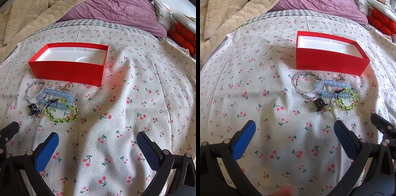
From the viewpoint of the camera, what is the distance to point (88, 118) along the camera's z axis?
0.161 m

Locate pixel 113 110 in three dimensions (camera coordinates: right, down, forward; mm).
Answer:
(26, 21, 157)

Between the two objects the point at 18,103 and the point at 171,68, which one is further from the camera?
the point at 171,68

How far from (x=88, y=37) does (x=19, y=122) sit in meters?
0.376

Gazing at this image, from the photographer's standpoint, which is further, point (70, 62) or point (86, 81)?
point (86, 81)

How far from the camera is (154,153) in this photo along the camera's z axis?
60mm

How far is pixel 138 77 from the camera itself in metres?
0.225

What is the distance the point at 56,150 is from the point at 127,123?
13.4cm

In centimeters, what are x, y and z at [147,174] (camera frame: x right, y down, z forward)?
(8.5, 12.9, 10.1)

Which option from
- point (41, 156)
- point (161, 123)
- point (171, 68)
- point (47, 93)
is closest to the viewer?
point (41, 156)

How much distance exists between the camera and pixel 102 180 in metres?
0.100

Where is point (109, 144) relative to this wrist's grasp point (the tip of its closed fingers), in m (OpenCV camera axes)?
(0.016, 0.025, 0.006)

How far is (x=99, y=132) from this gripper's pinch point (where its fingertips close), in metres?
0.014

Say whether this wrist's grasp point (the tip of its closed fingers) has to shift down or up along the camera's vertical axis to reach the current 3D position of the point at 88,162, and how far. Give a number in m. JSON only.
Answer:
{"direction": "down", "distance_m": 0.042}

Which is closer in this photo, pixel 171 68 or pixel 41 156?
pixel 41 156

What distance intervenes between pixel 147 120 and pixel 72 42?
10.15 inches

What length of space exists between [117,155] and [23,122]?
19.2 centimetres

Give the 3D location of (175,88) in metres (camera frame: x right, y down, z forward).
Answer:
(0.237, -0.034, 0.213)

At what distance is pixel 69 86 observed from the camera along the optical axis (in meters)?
0.197

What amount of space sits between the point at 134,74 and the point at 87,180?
25.1cm

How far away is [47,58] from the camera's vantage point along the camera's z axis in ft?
0.663

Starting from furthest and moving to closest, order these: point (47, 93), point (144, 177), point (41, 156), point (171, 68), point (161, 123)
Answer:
point (171, 68), point (47, 93), point (161, 123), point (144, 177), point (41, 156)

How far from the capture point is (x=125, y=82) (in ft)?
0.640

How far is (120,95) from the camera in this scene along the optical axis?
176mm

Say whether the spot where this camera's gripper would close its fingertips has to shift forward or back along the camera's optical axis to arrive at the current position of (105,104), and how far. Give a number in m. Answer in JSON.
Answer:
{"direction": "forward", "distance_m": 0.047}

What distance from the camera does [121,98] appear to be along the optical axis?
0.174m

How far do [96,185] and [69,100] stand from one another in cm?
16.4
